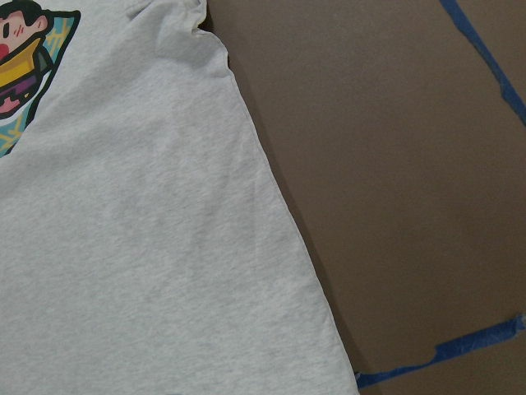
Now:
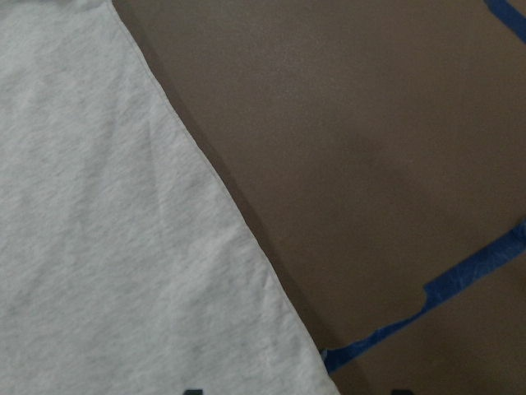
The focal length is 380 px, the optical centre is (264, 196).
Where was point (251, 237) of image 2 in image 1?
[319, 286]
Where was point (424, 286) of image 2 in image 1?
[435, 346]
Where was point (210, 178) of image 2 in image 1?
[295, 237]
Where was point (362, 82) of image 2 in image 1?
[419, 184]
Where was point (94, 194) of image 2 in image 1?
[209, 229]
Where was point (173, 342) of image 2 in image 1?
[256, 345]
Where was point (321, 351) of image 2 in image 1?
[356, 373]
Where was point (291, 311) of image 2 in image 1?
[339, 344]
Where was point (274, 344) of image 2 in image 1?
[324, 362]
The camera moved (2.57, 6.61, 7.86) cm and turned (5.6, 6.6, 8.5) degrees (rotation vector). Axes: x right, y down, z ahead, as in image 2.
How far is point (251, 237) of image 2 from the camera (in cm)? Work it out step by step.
In image 1: (319, 286)
Lens distortion: small
With the camera's turn undone = (319, 286) rotated by (-5.6, -6.6, -8.5) degrees = (291, 319)
Disparity in y = 319 - 237 = 82 px
Pixels from centre = 319 - 196 = 123 px
Depth = (focal length * move down - pixels from centre * move ahead) / disparity = (380 * 6.61 - 123 * 7.86) / 82 = (2511.8 - 966.78) / 82 = 1545.02 / 82 = 18.8 cm
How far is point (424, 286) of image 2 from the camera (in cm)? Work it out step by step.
In image 1: (435, 346)
Lens distortion: small
With the camera's turn undone = (435, 346) rotated by (-5.6, -6.6, -8.5) degrees = (413, 358)
Disparity in y = 358 - 286 = 72 px
Pixels from centre = 358 - 196 = 162 px
Depth = (focal length * move down - pixels from centre * move ahead) / disparity = (380 * 6.61 - 162 * 7.86) / 72 = (2511.8 - 1273.32) / 72 = 1238.48 / 72 = 17.2 cm
